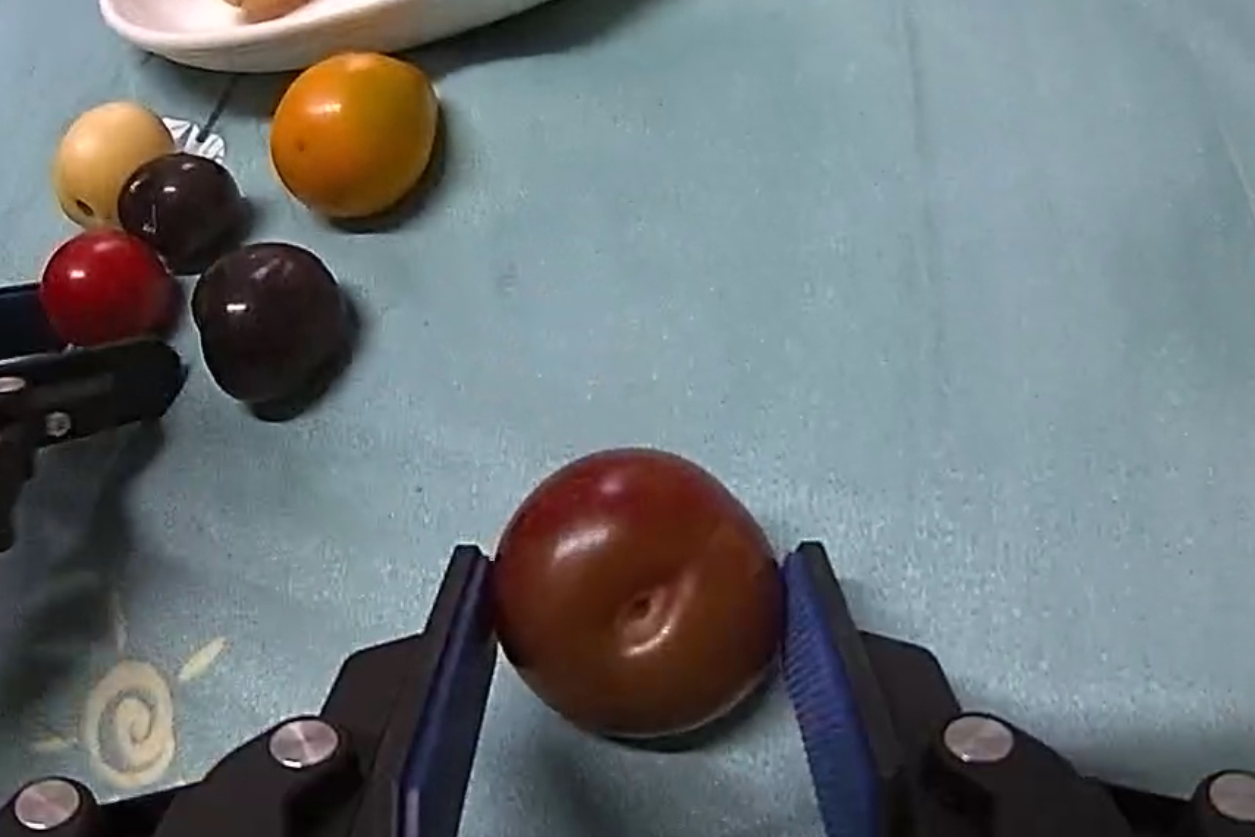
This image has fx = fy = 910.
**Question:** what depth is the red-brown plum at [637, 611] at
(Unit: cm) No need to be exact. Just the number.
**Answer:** 11

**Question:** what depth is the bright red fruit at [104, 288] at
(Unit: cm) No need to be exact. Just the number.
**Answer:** 18

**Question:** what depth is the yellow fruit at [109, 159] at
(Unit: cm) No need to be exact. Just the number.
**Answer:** 21

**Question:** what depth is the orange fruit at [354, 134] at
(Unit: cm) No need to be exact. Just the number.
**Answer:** 19

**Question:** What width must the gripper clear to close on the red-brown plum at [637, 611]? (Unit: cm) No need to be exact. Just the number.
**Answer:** 4

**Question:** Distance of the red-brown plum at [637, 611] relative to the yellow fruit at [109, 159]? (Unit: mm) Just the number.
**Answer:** 192

